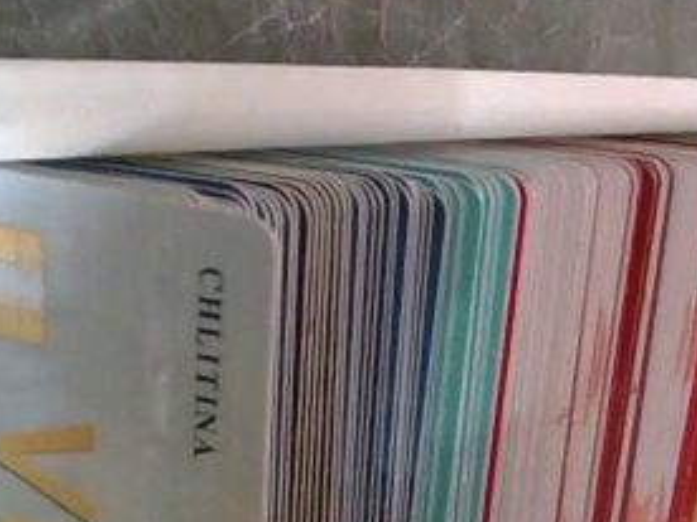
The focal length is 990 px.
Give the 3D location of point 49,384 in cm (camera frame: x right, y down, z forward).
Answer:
(-2.8, 1.2, 9.3)

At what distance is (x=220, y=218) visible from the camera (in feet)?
0.271

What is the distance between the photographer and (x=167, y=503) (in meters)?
0.090

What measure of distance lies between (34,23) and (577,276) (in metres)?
0.074

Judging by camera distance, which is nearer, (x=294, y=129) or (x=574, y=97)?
(x=294, y=129)

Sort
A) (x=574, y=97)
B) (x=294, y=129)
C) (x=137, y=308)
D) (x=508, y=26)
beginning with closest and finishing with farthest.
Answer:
(x=137, y=308) → (x=294, y=129) → (x=574, y=97) → (x=508, y=26)

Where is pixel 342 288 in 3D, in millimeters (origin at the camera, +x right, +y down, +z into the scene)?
(-1, 3, 91)

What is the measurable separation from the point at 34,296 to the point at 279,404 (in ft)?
0.084

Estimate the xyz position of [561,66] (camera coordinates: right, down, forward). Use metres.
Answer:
(0.042, -0.038, 0.195)

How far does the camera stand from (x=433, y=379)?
0.103 m

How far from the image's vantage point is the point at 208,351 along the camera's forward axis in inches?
3.36

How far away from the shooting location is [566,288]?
0.120 meters

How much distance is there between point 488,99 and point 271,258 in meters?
0.062

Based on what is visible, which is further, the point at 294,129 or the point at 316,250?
the point at 294,129

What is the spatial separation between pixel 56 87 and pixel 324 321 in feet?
0.113

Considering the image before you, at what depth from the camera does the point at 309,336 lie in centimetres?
8.9

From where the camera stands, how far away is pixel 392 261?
0.315ft

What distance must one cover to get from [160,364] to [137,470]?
0.036 feet

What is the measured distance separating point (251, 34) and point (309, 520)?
7.9 centimetres

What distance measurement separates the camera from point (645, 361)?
0.450 feet

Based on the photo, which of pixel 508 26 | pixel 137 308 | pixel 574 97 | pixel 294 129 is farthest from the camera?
pixel 508 26

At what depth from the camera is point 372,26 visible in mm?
160
